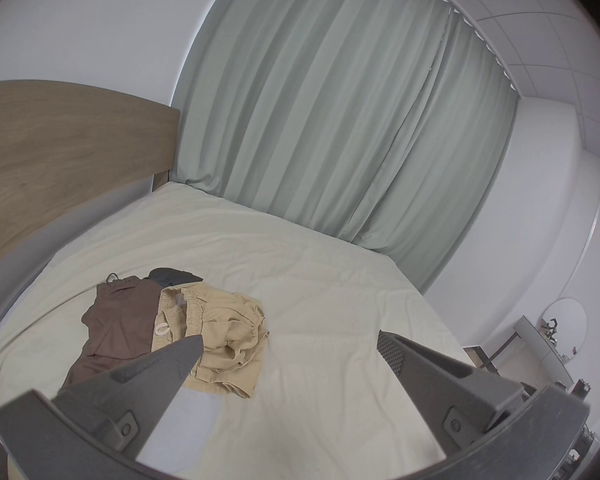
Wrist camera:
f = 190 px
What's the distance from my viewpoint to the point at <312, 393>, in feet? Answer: I'd say 1.3 feet.
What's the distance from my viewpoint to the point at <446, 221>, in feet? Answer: I'd say 5.2 feet.
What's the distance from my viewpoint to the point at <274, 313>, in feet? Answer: I'd say 1.9 feet.
